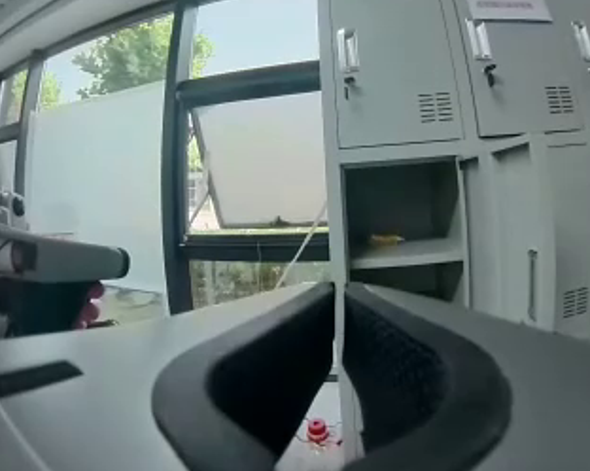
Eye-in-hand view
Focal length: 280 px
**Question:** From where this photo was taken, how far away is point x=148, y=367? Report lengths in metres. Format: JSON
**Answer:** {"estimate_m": 0.063}

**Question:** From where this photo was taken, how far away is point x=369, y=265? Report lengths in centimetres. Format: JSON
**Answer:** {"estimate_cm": 62.7}

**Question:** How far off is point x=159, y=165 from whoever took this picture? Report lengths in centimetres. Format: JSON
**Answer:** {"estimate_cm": 160.2}

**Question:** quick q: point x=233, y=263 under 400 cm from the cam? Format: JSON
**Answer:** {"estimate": true}

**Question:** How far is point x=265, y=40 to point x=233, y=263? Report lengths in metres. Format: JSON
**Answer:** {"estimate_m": 1.237}

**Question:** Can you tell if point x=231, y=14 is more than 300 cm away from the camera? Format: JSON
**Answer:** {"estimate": false}

